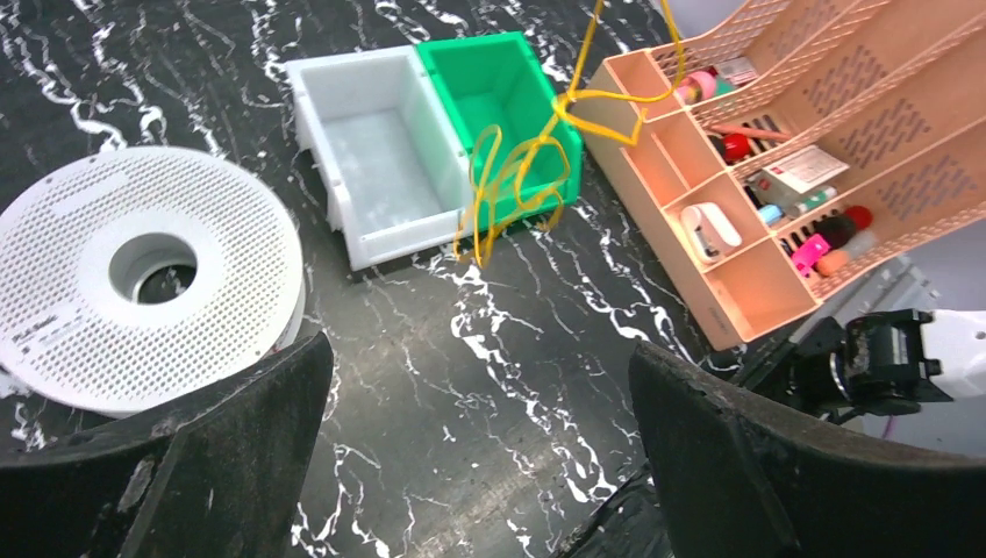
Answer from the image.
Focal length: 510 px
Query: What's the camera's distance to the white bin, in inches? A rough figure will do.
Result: 20
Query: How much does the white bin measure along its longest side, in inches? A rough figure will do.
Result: 7
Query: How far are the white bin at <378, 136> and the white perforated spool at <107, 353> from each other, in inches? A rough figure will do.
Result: 12
